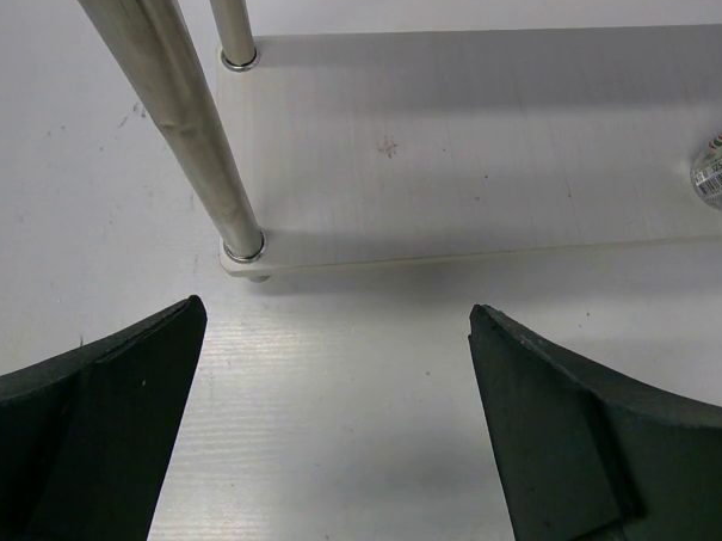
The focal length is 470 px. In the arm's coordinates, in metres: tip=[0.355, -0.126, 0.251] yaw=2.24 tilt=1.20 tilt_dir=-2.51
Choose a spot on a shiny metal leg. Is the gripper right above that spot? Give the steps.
Shiny metal leg: at (242, 50)
Where the gripper would land: (319, 372)
Offset right in the image ≈ -0.069 m
Offset up in the image ≈ 0.230 m
Image right, in the arm's axes = (cos(yaw), sin(yaw)) = (cos(2.24), sin(2.24)) = (-0.620, 0.784)
Image up, in the arm's axes = (-sin(yaw), cos(yaw)) = (-0.784, -0.620)
Move = offset right * image right + offset up * image up = -0.069 * (-0.620, 0.784) + 0.230 * (-0.784, -0.620) = (-0.138, -0.197) m
Target = tip + move = (0.355, -0.126) + (-0.138, -0.197) = (0.217, -0.323) m
Distance to move = sqrt((-0.138)^2 + (-0.197)^2) = 0.241 m
Lined up (within 0.02 m)? 0.241 >= 0.02, so no
